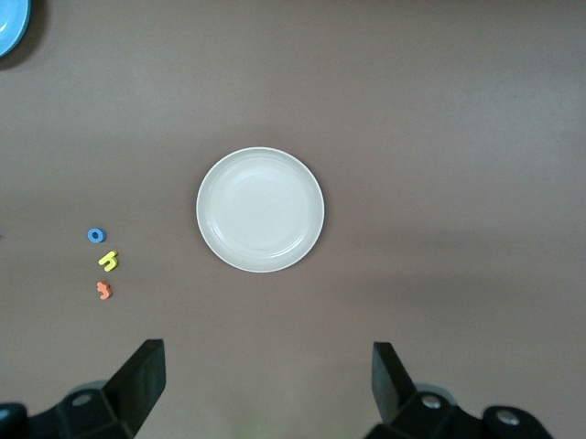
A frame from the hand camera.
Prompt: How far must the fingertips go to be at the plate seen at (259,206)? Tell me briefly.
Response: About 417 mm from the plate seen at (259,206).

